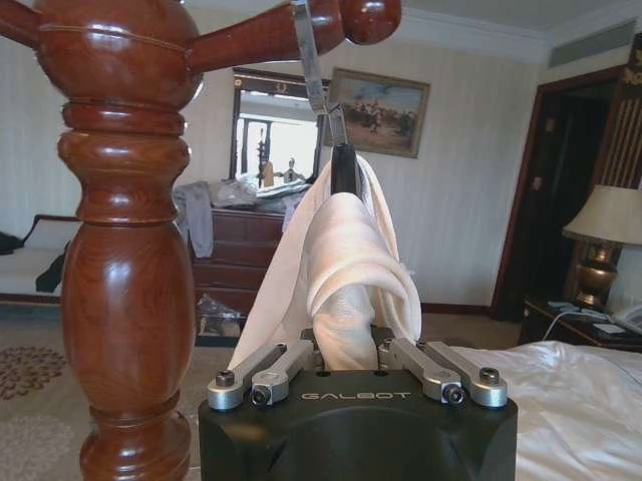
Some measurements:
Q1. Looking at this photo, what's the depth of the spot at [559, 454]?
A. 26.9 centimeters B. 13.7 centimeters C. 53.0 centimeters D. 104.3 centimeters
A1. D

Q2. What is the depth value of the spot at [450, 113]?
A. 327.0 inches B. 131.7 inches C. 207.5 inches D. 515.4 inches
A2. B

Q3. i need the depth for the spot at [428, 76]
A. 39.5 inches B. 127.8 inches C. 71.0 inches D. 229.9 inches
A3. B

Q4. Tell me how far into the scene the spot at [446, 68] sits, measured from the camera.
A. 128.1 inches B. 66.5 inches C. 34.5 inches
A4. A

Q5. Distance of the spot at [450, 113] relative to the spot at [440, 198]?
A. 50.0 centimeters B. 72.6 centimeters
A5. B

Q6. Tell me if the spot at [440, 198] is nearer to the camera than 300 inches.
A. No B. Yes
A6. B

